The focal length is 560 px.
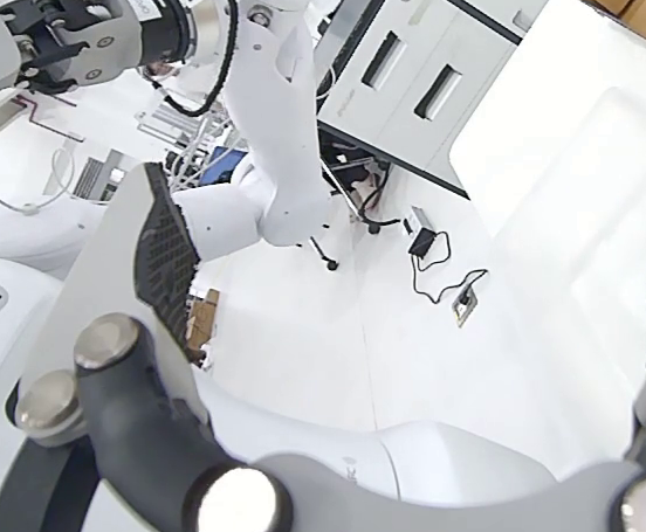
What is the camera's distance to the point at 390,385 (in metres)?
2.410

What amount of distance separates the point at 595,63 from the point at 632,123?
5.13 inches

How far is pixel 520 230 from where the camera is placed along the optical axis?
641 millimetres

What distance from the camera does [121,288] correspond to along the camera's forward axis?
98 mm

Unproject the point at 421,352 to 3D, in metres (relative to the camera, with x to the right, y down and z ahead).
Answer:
(0.353, 0.338, 2.245)

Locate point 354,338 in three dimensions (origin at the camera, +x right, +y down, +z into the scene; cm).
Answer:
(12.9, 35.8, 294.9)

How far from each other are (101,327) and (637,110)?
0.558m

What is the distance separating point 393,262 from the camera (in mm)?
2778

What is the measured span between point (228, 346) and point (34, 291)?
14.273ft

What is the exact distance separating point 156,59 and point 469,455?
0.414 m

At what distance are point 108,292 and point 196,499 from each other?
4.1 cm

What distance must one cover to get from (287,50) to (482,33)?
59.0 centimetres

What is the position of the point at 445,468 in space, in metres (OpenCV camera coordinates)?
(0.097, 0.167, 0.494)

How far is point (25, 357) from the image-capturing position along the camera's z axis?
0.384 metres

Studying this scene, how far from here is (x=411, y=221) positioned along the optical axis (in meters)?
2.797

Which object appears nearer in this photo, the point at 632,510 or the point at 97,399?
the point at 632,510

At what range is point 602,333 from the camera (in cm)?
47.3

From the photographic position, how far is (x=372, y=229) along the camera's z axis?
3.041 m

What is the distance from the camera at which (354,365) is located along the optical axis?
2.842 metres
